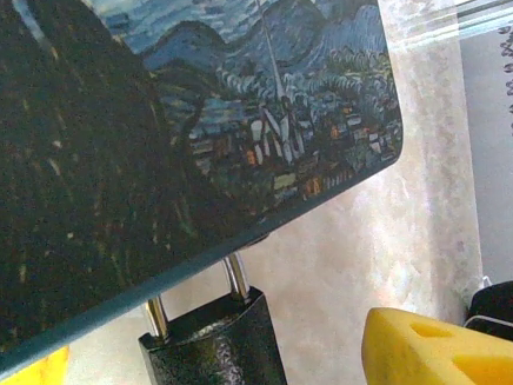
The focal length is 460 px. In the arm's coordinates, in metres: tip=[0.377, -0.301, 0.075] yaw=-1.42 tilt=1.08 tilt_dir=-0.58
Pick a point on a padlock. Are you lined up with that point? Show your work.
Padlock: at (212, 357)
Where the gripper would land if lowered vertically: (176, 326)
Gap right in the image ≈ 0.007 m
Gap up in the image ≈ -0.006 m
Image right, in the arm's axes = (cos(yaw), sin(yaw)) = (cos(-1.42), sin(-1.42)) = (0.150, -0.989)
Image up, in the arm's axes = (-sin(yaw), cos(yaw)) = (0.989, 0.150)
Move = gap right · image right + gap up · image up = 0.007 · (0.150, -0.989) + (-0.006) · (0.989, 0.150) = (-0.005, -0.008) m
Target = tip + move = (0.377, -0.301) + (-0.005, -0.008) = (0.372, -0.309) m
Length of the move = √((-0.005)² + (-0.008)²) = 0.009 m
Lined up (within 0.02 m)? 0.009 < 0.02, so yes
